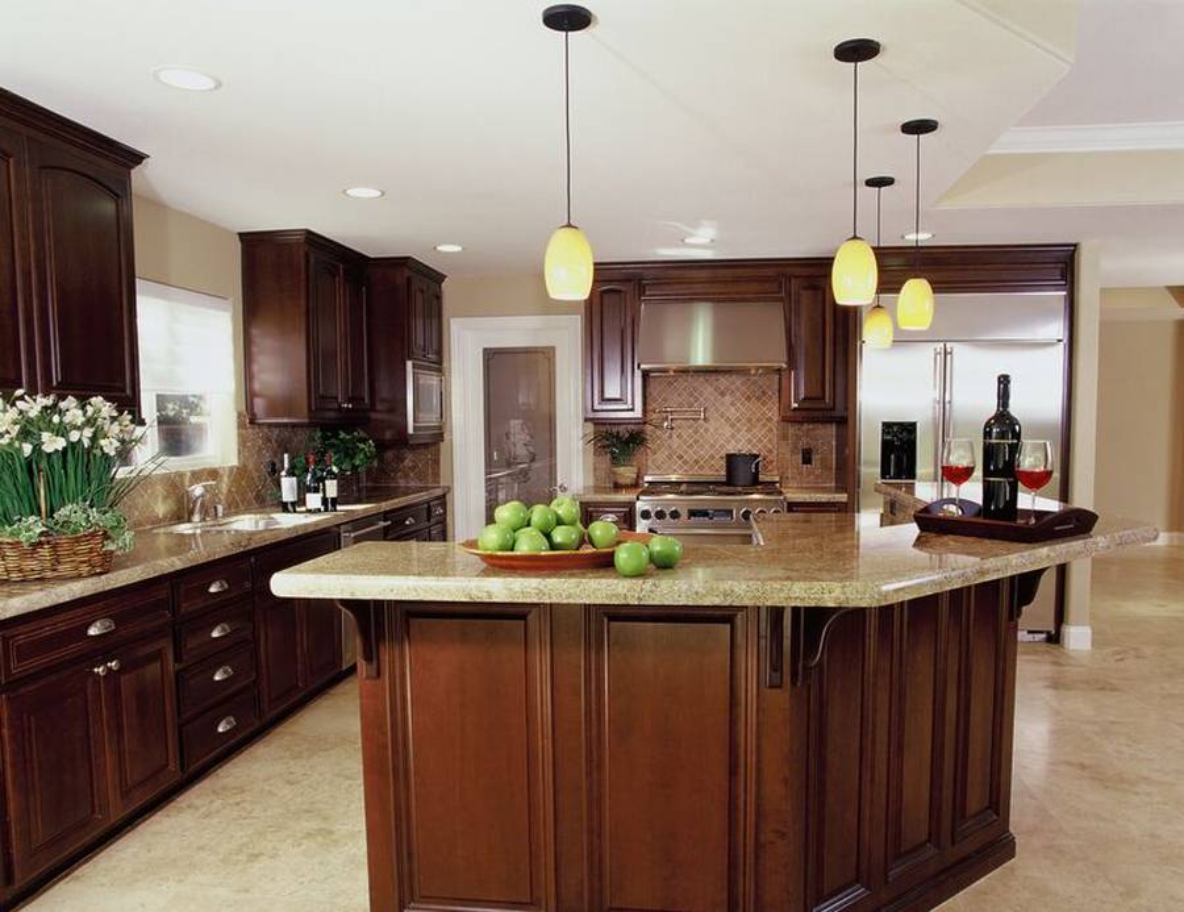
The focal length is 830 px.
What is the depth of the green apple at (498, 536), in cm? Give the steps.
Edge pixels: (477, 539), (514, 539)
True size: about 8.6 cm
Size in the image = 514 - 477 = 37 px
Depth = focal length * true size / size in the image = 830 * 8.6 / 37 = 192.9 cm
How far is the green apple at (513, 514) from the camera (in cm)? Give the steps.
Edge pixels: (493, 515), (529, 515)
True size: about 8.5 cm
Size in the image = 529 - 493 = 36 px
Depth = focal length * true size / size in the image = 830 * 8.5 / 36 = 196.0 cm
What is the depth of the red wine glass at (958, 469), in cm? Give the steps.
Edge pixels: (968, 439), (954, 504)
True size: about 21.0 cm
Size in the image = sqrt((968 - 954)^2 + (504 - 439)^2) = 66 px
Depth = focal length * true size / size in the image = 830 * 21.0 / 66 = 264.1 cm
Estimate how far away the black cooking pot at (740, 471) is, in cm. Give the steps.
Edge pixels: (724, 469), (760, 469)
True size: about 23.6 cm
Size in the image = 760 - 724 = 36 px
Depth = focal length * true size / size in the image = 830 * 23.6 / 36 = 544.1 cm
